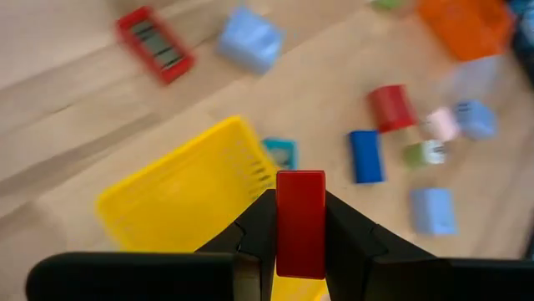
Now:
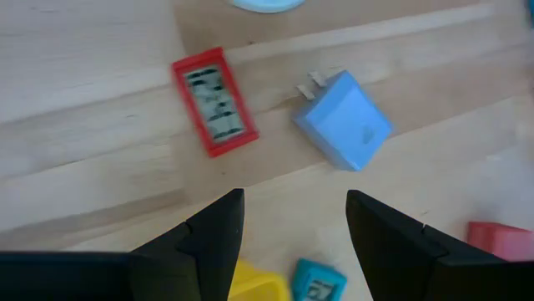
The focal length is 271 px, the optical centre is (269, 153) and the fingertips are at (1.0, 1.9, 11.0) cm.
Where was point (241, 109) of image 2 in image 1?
[177, 47]
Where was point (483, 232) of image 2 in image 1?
[373, 95]
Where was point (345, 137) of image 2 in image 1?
[254, 41]
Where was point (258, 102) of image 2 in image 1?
[187, 42]
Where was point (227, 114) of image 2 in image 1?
[168, 50]
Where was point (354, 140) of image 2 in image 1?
[260, 45]
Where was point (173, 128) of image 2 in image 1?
[131, 71]
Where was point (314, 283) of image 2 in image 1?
[277, 148]
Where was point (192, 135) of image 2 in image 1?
[145, 75]
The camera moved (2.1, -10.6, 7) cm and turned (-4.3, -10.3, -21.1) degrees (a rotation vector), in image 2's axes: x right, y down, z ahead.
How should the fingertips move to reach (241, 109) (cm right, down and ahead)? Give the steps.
Match in image 1: (177, 47)
Lens distortion: small
With the camera's turn undone = (177, 47) rotated by (4.3, 10.3, 21.1) degrees = (273, 9)
Parallax in y = 9 - 109 = -100 px
Pixels from centre = 9 - 153 = -144 px
Depth = (focal length × move down - pixels from centre × move ahead) / parallax = (271 × (-10.6) - (-144) × 7) / (-100) = (-2872.6 - (-1008)) / (-100) = -1864.6 / (-100) = 18.6 cm
Right of the camera = (x - centre x) × depth / focal length = (241 - 269) × 18.6 / 271 = -1.9 cm
Down from the camera = (y - centre y) × depth / focal length = (109 - 153) × 18.6 / 271 = -3.0 cm
From the fingertips = (right, down, depth) - fingertips = (-1.9, -3.0, 18.6) - (1.0, 1.9, 11.0) = (-2.9, -4.9, 7.6) cm
Is that point where the fingertips would close? no
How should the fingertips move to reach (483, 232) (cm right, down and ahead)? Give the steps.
Match in image 1: (373, 95)
Lens distortion: small
With the camera's turn undone = (373, 95) rotated by (4.3, 10.3, 21.1) degrees = (455, 123)
Parallax in y = 123 - 232 = -109 px
Pixels from centre = 123 - 153 = -30 px
Depth = (focal length × move down - pixels from centre × move ahead) / parallax = (271 × (-10.6) - (-30) × 7) / (-109) = (-2872.6 - (-210)) / (-109) = -2662.6 / (-109) = 24.4 cm
Right of the camera ≈ 19.5 cm
Down from the camera ≈ 7.2 cm
From the fingertips = (right, down, depth) - fingertips = (19.5, 7.2, 24.4) - (1.0, 1.9, 11.0) = (18.5, 5.3, 13.4) cm
Is that point where the fingertips would close? no
